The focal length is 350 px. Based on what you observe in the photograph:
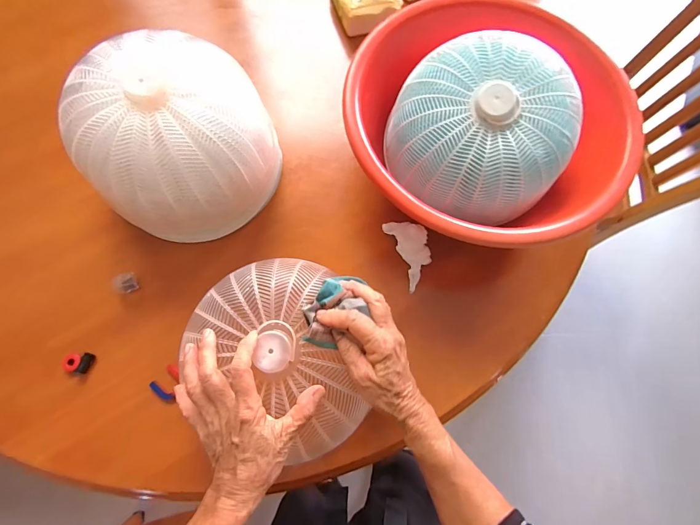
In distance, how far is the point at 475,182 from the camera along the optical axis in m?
0.410

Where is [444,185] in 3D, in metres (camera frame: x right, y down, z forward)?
(0.114, -0.093, 0.426)

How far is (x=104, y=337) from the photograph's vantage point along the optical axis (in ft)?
1.543

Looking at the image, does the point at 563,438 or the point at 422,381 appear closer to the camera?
the point at 422,381

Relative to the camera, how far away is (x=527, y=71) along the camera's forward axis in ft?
1.301

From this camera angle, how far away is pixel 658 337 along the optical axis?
1.229m

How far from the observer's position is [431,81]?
430mm

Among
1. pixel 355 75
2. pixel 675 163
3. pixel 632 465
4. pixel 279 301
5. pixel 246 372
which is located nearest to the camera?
pixel 246 372

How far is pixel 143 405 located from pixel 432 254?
429 millimetres

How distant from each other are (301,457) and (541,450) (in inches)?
51.26

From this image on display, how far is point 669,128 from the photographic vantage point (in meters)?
0.790

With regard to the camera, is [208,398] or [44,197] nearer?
[208,398]

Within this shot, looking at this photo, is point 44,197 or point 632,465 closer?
point 44,197

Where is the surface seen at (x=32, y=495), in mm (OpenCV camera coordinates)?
(-1086, 798, 1205)

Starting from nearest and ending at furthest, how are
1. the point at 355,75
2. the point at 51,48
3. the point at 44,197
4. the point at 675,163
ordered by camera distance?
1. the point at 355,75
2. the point at 44,197
3. the point at 51,48
4. the point at 675,163

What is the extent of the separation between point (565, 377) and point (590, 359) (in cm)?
10.5

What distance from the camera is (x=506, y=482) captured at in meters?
1.320

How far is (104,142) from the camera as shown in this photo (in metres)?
0.369

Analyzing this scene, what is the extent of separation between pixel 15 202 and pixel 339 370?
543mm

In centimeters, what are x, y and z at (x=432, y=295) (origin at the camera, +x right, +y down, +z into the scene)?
(11.5, 4.6, 48.9)

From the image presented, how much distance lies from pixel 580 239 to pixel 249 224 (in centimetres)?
46.9

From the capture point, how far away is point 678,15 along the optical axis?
0.760 m

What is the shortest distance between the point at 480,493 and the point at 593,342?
1.165 meters
